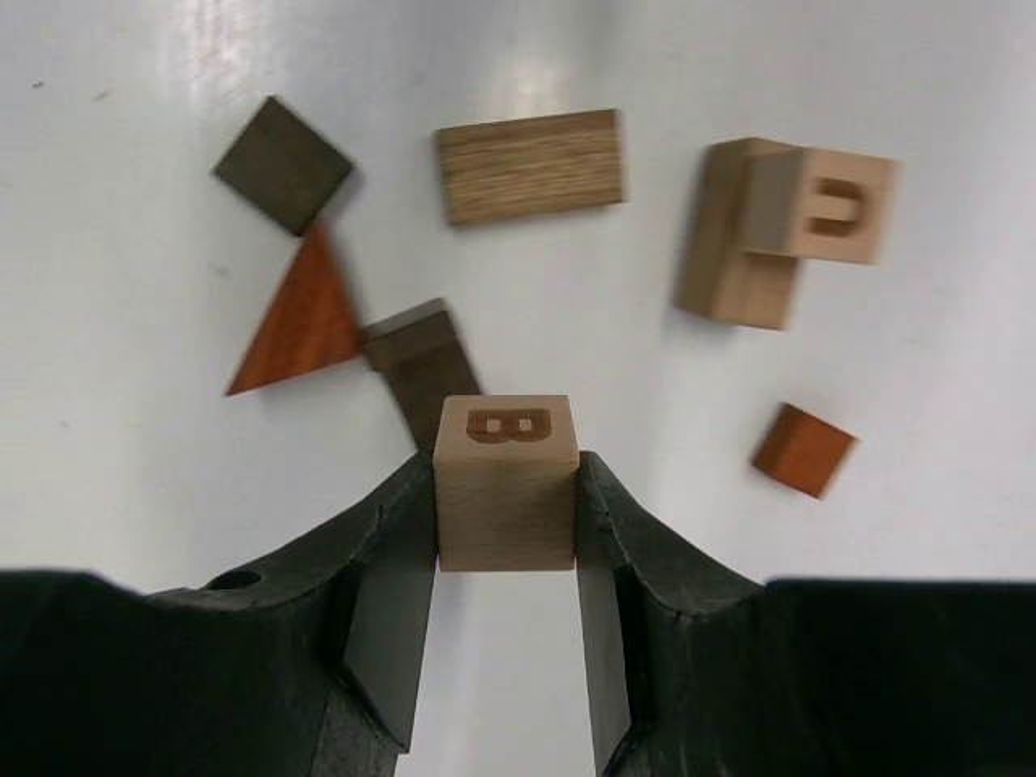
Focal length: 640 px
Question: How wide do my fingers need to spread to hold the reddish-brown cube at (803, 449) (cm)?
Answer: ~3.1 centimetres

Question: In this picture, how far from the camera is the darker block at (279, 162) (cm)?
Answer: ~18.8 centimetres

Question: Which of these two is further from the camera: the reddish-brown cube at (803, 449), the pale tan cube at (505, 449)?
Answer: the reddish-brown cube

